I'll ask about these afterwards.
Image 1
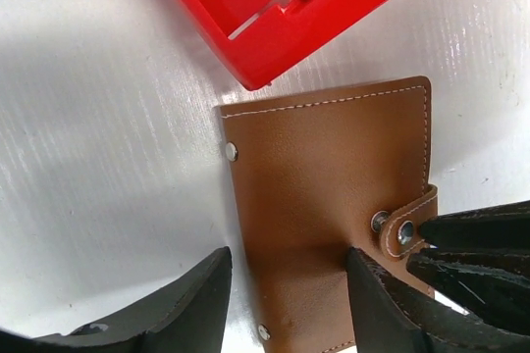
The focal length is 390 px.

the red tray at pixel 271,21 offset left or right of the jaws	0.003 metres to the left
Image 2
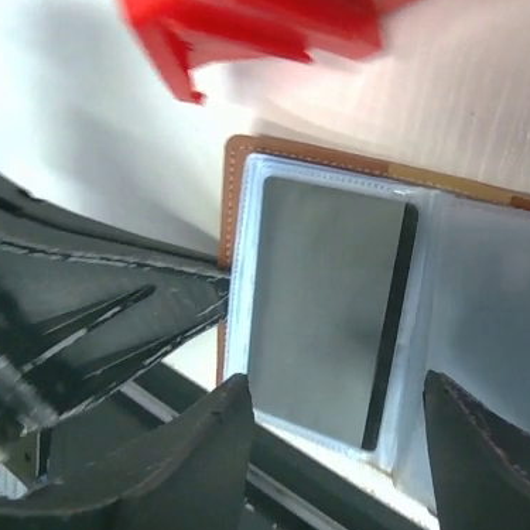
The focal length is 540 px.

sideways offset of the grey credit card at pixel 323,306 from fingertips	0.005 metres to the left
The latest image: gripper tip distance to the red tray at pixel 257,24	0.092 metres
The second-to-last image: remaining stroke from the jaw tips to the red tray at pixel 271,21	0.015 metres
